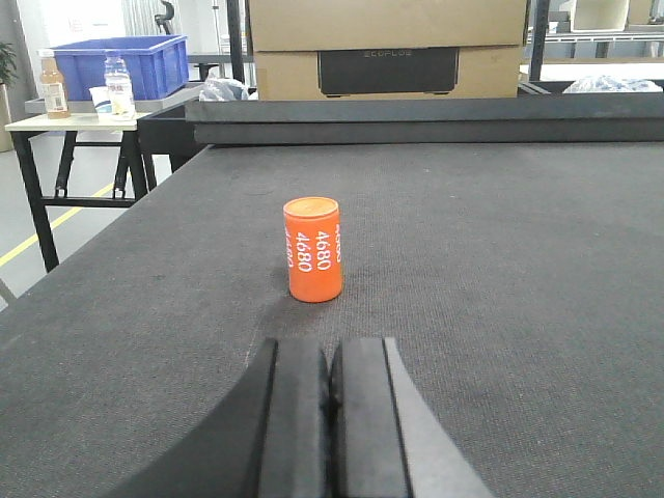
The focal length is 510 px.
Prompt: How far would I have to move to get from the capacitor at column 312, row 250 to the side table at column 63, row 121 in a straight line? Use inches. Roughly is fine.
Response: 51

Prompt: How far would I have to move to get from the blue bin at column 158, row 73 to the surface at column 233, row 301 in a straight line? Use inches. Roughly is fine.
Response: 51

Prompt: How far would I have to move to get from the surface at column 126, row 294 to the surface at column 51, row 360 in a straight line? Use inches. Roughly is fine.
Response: 4

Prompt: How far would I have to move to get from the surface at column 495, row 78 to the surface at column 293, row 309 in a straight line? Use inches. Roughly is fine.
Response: 26

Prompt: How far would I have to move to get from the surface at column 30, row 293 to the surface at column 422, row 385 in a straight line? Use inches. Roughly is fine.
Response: 14

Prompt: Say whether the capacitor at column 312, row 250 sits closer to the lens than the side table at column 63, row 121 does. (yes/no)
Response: Yes

